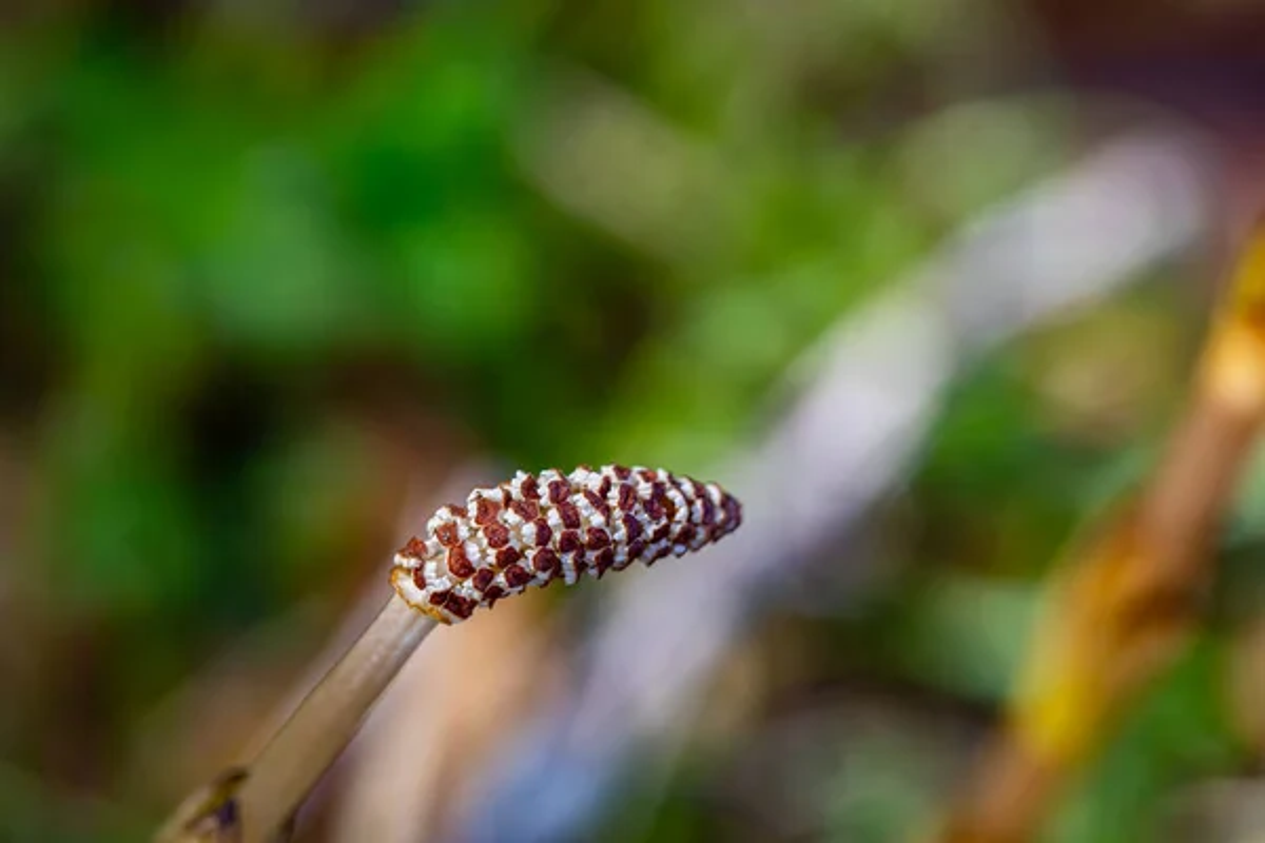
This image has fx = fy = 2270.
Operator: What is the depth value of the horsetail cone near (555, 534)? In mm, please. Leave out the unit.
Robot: 167
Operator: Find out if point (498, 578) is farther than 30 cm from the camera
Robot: no
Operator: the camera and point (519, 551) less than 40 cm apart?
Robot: yes
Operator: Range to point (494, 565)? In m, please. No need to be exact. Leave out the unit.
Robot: 0.17
